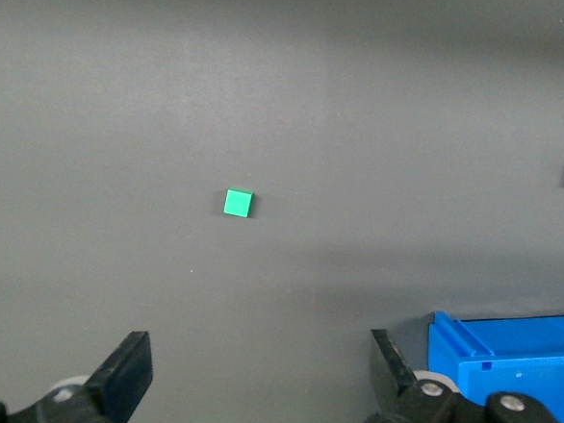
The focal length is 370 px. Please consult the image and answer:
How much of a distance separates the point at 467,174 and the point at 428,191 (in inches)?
2.59

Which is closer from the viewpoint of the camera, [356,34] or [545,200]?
[356,34]

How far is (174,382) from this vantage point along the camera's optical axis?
2.086 feet

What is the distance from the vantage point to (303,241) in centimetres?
60.0

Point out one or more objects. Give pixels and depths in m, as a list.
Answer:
- green cube (239,204): 0.563 m

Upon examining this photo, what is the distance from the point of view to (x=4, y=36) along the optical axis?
0.55m

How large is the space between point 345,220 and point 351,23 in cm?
29.6

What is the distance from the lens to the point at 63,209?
59.2 centimetres

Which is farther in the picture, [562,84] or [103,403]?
[562,84]

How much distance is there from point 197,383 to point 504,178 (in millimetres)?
609

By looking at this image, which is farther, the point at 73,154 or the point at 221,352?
the point at 221,352

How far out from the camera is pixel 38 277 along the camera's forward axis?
609mm

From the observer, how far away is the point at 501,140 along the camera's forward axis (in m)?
0.57

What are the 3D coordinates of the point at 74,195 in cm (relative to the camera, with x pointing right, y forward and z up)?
(-32.7, 58.8, 2.5)

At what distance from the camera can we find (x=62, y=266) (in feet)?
1.99

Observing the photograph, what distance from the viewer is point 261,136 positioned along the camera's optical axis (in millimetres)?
575

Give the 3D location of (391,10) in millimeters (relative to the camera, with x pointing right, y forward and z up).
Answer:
(161, 547, 297)

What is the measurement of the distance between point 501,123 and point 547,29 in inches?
5.81
